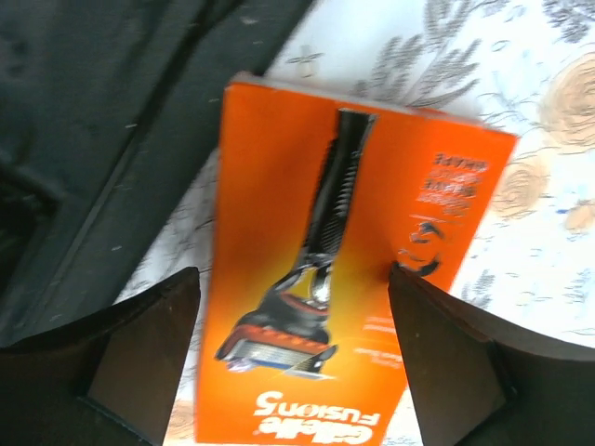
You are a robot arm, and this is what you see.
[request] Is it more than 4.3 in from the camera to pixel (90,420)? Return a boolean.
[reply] false
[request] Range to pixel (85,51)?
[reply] approx. 4.9 in
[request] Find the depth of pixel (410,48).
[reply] approx. 5.1 in
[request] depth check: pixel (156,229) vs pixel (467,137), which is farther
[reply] pixel (156,229)
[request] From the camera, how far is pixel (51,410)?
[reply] approx. 2.4 in
